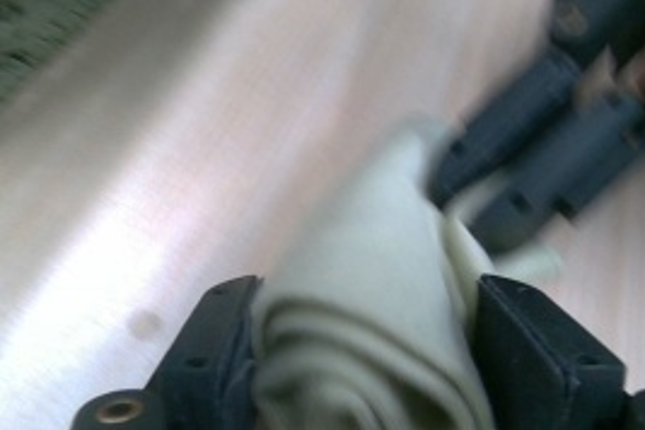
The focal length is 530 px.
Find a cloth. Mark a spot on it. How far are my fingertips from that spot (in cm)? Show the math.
Where the fingertips would meet: pixel (364, 319), depth ≈ 11.4 cm
Cloth: pixel (363, 310), depth ≈ 8.1 cm
Forward = object depth - fingertip depth = 8.1 - 11.4 = -3.3 cm
Right of the fingertips ≈ -0.3 cm
Down from the fingertips ≈ -0.4 cm
Total distance = sqrt(forward^2 + right^2 + down^2) = sqrt((-3.3)^2 + (-0.3)^2 + (-0.4)^2) = 3.3 cm
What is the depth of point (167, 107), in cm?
12.9
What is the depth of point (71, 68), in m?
0.124
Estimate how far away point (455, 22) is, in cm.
18.6
